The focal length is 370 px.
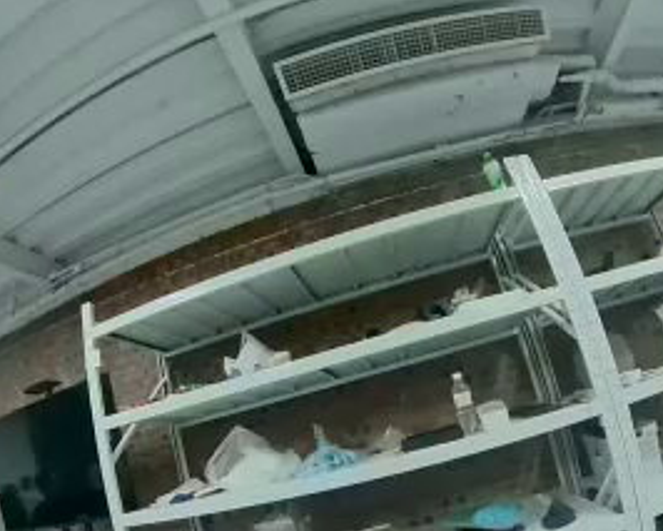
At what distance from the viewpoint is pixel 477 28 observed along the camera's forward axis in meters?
1.54

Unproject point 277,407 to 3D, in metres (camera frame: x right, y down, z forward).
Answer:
(-0.284, 0.727, 1.836)

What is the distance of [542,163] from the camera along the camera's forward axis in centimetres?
208.8

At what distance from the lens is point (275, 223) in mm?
2271

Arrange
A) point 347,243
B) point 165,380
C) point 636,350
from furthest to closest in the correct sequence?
point 165,380 > point 636,350 > point 347,243

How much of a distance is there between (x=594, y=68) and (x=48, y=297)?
362.5 cm

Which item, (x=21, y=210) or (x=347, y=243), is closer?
(x=347, y=243)

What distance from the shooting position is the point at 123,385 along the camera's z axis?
6.840ft

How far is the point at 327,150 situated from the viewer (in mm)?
1998

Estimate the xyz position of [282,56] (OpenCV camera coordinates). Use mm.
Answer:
(-227, -1008, 1772)

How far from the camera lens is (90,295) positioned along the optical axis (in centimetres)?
240.1

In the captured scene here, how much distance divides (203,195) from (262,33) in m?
1.12

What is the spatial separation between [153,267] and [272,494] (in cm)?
173.9

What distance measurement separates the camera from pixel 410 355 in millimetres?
1672

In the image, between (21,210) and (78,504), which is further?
(21,210)

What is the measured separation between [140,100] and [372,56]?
1.10 meters

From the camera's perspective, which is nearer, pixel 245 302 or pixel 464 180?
pixel 245 302

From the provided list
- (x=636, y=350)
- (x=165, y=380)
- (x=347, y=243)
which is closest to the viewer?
(x=347, y=243)

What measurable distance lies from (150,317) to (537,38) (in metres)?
2.10

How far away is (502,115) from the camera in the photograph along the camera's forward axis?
196.0cm

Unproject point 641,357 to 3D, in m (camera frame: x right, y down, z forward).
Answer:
(1.594, 0.385, 1.558)

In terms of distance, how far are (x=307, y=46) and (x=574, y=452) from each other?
2.26m

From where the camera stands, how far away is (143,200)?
2381 mm
